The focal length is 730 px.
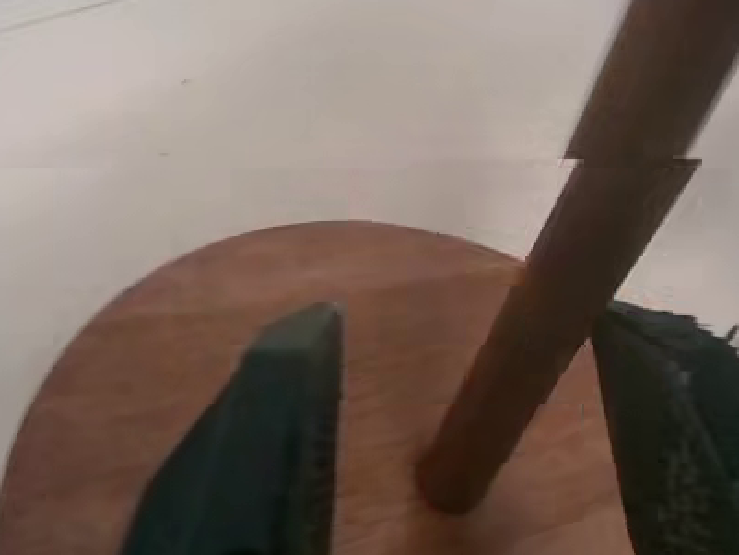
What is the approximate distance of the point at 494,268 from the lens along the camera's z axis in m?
0.17

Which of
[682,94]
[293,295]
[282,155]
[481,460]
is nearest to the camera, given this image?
[682,94]

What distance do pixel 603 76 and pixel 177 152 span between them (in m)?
0.16

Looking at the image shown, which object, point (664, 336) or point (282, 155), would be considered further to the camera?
point (282, 155)

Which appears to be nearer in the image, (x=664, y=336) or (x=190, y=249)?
(x=664, y=336)

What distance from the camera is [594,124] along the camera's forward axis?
7.0 centimetres

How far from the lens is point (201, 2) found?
0.921 feet

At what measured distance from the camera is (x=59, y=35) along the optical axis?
9.51 inches

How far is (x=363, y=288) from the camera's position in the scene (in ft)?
0.50

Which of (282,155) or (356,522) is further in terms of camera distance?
(282,155)

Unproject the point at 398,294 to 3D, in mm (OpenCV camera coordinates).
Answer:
(6, 3, 153)

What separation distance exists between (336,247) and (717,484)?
0.359ft

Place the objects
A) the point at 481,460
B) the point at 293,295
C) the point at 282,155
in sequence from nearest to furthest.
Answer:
the point at 481,460, the point at 293,295, the point at 282,155

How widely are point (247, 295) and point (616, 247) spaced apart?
89 millimetres

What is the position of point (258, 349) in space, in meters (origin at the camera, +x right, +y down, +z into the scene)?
(-0.012, 0.008, 0.081)

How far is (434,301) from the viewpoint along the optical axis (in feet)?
0.50

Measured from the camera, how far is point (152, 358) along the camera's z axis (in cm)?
13.3

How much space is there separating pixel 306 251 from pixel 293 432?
9.3 centimetres

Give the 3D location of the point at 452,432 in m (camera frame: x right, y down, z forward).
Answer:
(0.012, 0.023, 0.106)

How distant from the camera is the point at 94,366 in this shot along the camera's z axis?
131 millimetres

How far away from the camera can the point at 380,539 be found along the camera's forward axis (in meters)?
0.11

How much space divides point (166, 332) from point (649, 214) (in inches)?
3.77
